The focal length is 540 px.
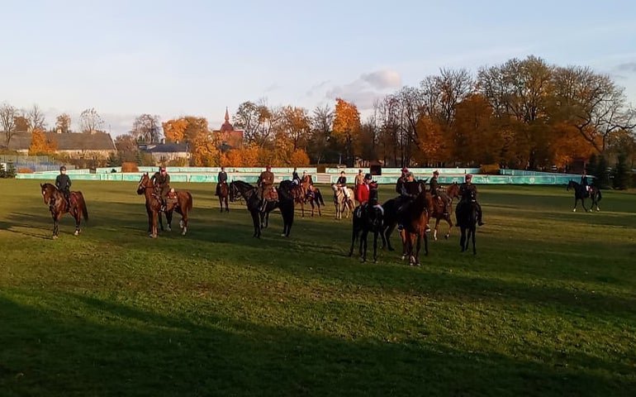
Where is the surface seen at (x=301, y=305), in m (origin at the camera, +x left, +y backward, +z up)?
(0.28, -9.48, -1.86)

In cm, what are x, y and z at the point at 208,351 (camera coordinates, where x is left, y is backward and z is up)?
(143, -710, -199)

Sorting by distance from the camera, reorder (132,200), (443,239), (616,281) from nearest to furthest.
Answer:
1. (616,281)
2. (443,239)
3. (132,200)

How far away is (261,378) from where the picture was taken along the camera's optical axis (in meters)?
6.25

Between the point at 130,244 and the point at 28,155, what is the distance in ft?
236

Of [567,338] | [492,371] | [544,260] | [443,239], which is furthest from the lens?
[443,239]

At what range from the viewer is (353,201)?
24.9 metres

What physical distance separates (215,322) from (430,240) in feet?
34.6

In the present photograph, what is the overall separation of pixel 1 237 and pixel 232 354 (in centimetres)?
1342

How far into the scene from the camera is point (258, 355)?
699 centimetres

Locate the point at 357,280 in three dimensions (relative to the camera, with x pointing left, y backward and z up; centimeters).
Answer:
(-83, -1154, -174)

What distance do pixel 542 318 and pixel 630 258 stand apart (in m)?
7.59

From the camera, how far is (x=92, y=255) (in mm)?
14242

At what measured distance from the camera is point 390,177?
59.2 meters

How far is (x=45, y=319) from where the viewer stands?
8359 millimetres

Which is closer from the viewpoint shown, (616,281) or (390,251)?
(616,281)

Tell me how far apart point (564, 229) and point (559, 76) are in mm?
51729

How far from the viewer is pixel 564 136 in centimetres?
6475

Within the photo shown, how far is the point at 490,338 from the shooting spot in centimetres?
782

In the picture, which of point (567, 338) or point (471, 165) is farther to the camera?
point (471, 165)

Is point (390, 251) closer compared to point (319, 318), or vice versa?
point (319, 318)

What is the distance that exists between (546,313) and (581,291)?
2.09 metres

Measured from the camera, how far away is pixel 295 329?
8.12 meters
